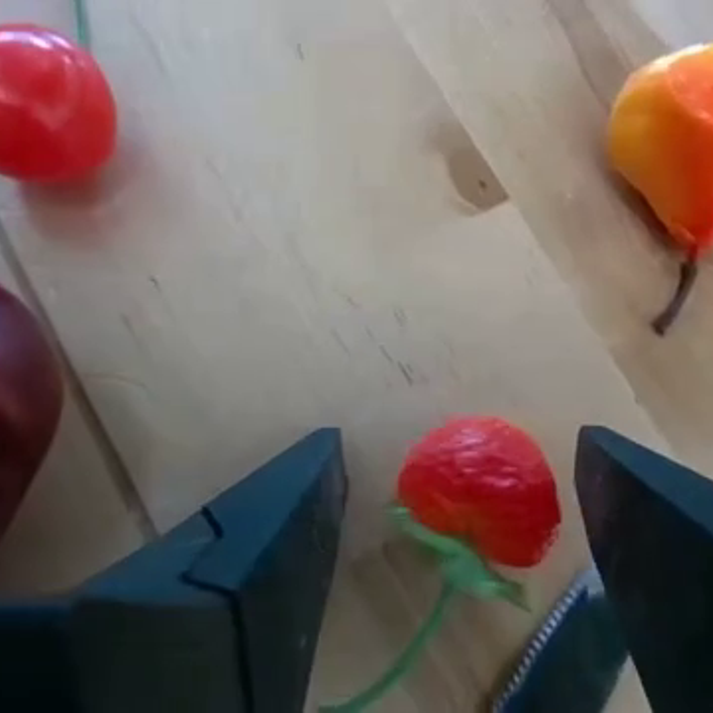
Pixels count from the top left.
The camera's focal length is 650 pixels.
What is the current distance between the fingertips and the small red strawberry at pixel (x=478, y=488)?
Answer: Roughly 1.5 centimeters.
